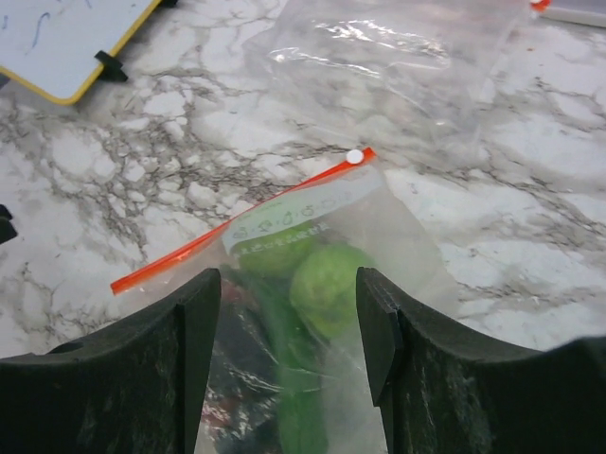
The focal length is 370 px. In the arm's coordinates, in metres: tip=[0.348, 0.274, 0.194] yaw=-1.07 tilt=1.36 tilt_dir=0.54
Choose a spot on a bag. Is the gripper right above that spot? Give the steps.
Bag: at (287, 392)
Going straight down, the gripper lands at: (323, 334)
Error right in the image: about -0.022 m
Error up in the image: about -0.037 m
Image right, in the arm's axes = (cos(yaw), sin(yaw)) = (cos(-1.07), sin(-1.07)) = (0.480, -0.877)
Image up, in the arm's axes = (-sin(yaw), cos(yaw)) = (0.877, 0.480)
Move = error right * image right + error up * image up = -0.022 * (0.480, -0.877) + (-0.037) * (0.877, 0.480) = (-0.043, 0.002) m
Target = tip + move = (0.348, 0.274) + (-0.043, 0.002) = (0.305, 0.276) m
Length of the move = sqrt((-0.043)^2 + 0.002^2) = 0.043 m
Lined up (within 0.02 m)? 0.043 >= 0.02, so no
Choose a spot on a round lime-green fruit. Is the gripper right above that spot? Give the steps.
Round lime-green fruit: at (323, 288)
Going straight down, the gripper lands at: (323, 334)
Error right in the image: about 0.002 m
Error up in the image: about 0.029 m
Image right, in the arm's axes = (cos(yaw), sin(yaw)) = (cos(-1.07), sin(-1.07)) = (0.480, -0.877)
Image up, in the arm's axes = (-sin(yaw), cos(yaw)) = (0.877, 0.480)
Move = error right * image right + error up * image up = 0.002 * (0.480, -0.877) + 0.029 * (0.877, 0.480) = (0.026, 0.012) m
Target = tip + move = (0.348, 0.274) + (0.026, 0.012) = (0.374, 0.286) m
Length of the move = sqrt(0.026^2 + 0.012^2) = 0.029 m
Lined up (within 0.02 m)? 0.029 >= 0.02, so no
